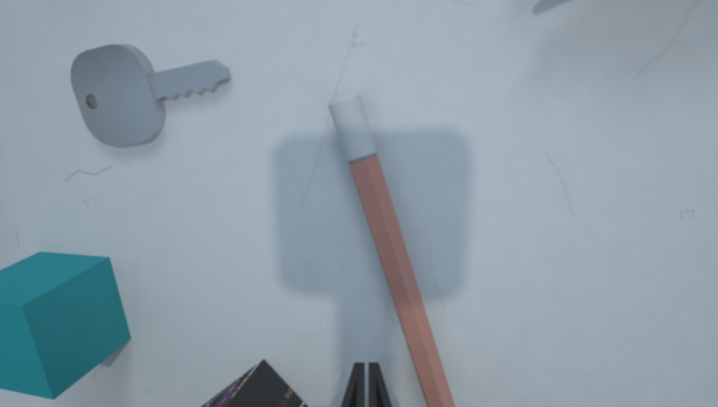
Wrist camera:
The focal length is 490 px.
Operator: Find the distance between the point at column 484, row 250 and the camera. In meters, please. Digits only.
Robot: 0.114
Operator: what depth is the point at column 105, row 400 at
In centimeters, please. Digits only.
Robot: 17.9
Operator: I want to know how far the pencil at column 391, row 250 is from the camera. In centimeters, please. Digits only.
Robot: 11.4
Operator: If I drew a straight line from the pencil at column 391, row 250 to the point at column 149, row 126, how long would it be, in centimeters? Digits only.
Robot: 7.1
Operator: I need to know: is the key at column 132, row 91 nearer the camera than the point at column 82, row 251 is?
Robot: Yep
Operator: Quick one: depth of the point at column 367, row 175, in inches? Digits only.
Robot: 4.3
